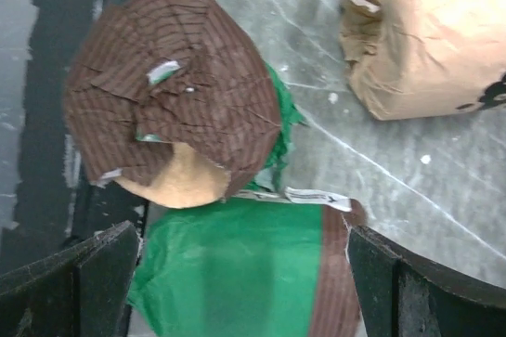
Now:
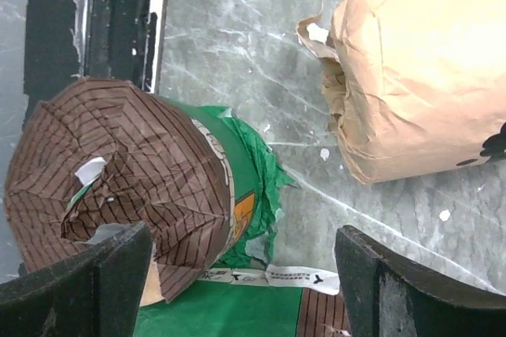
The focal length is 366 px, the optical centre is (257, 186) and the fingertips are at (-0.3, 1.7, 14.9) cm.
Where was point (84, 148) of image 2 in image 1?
[160, 51]
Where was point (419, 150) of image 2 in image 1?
[437, 89]
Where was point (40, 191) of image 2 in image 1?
[113, 89]
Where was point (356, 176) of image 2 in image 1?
[375, 112]
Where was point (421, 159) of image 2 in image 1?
[436, 97]
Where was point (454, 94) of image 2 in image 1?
[476, 43]
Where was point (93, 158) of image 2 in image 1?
[167, 61]
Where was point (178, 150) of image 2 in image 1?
[249, 63]
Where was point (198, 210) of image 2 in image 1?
[263, 117]
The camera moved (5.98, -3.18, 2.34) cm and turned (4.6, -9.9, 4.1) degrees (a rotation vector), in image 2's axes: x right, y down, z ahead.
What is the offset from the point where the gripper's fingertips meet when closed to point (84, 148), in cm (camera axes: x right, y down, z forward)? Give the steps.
Match in image 1: (160, 51)
Lens distortion: small
Without the rotation = (160, 51) rotated by (-4.6, 9.9, -4.1) degrees = (219, 92)
Parallax in x = 219 - 84 = 135 px
Pixels from centre = 219 - 257 = -38 px
Depth = (focal length * move right - pixels from centre * move ahead) / parallax = (366 * 5.98 - (-38) * 2.34) / 135 = (2188.68 - (-88.92)) / 135 = 2277.6 / 135 = 16.9 cm
Right of the camera = (x - centre x) * depth / focal length = (84 - 257) * 16.9 / 366 = -8.0 cm
Down from the camera = (y - centre y) * depth / focal length = (148 - 186) * 16.9 / 366 = -1.8 cm
Offset = (right, down, depth) - fingertips = (-8.0, -1.8, 16.9) - (-0.3, 1.7, 14.9) = (-7.7, -3.5, 2.0) cm
Would the fingertips close on that exact spot? no
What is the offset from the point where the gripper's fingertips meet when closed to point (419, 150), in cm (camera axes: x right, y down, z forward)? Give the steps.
Match in image 1: (437, 89)
Lens distortion: small
Without the rotation = (437, 89) rotated by (-4.6, 9.9, -4.1) degrees = (511, 95)
Parallax in x = 511 - 419 = 92 px
Pixels from centre = 511 - 257 = 254 px
Depth = (focal length * move right - pixels from centre * move ahead) / parallax = (366 * 5.98 - 254 * 2.34) / 92 = (2188.68 - 594.36) / 92 = 1594.32 / 92 = 17.3 cm
Right of the camera = (x - centre x) * depth / focal length = (419 - 257) * 17.3 / 366 = 7.7 cm
Down from the camera = (y - centre y) * depth / focal length = (150 - 186) * 17.3 / 366 = -1.7 cm
Offset = (right, down, depth) - fingertips = (7.7, -1.7, 17.3) - (-0.3, 1.7, 14.9) = (8.0, -3.4, 2.4) cm
Would the fingertips close on that exact spot? no
